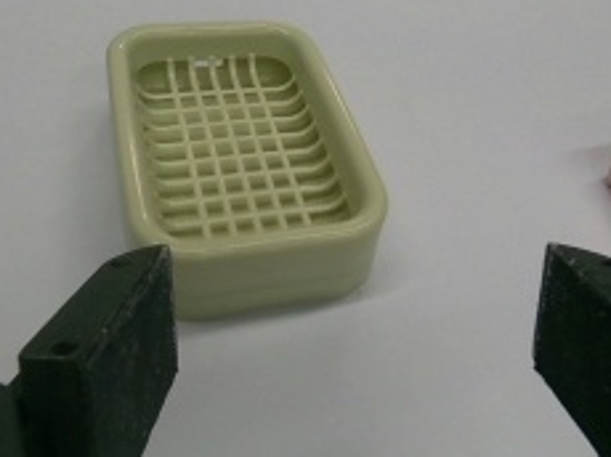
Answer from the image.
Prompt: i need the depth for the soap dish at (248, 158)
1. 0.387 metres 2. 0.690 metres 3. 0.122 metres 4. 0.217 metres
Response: 4

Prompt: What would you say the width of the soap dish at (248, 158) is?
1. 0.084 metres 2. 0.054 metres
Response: 1

